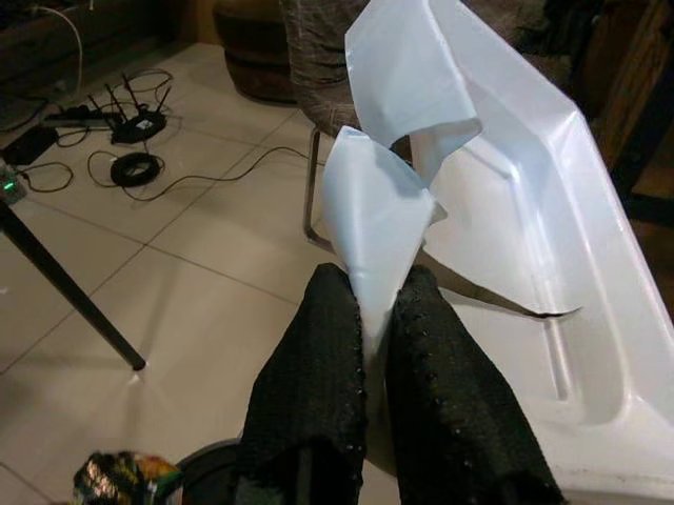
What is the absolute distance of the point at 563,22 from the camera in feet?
3.479

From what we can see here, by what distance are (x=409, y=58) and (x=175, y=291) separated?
40.25 inches

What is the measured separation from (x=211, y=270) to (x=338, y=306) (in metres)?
1.056

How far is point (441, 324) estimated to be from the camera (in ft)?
0.220

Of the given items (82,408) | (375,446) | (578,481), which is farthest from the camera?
(82,408)

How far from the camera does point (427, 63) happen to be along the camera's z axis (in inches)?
4.14

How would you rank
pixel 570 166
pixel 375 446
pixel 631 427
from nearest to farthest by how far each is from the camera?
pixel 375 446 → pixel 631 427 → pixel 570 166

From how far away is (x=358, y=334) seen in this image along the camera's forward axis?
6.5cm

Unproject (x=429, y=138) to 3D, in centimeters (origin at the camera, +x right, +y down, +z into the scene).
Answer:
(2.3, -2.7, 10.3)

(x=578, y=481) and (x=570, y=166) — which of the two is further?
(x=570, y=166)

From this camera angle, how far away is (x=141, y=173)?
1391mm

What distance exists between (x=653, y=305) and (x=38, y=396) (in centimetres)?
107.1

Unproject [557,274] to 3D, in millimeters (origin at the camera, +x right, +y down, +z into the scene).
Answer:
(103, 12, 195)

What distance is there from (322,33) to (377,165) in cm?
83.1

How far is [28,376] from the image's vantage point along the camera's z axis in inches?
35.74

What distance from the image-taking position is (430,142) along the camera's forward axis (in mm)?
103

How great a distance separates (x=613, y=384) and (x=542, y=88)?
0.133m

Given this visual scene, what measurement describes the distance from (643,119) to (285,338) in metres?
0.518

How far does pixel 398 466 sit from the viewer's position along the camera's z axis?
2.60 inches

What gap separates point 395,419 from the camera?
0.068m

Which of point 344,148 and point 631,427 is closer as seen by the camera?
point 344,148

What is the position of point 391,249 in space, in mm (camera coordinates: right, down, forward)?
(11, 0, 84)

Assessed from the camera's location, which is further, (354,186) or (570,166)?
(570,166)
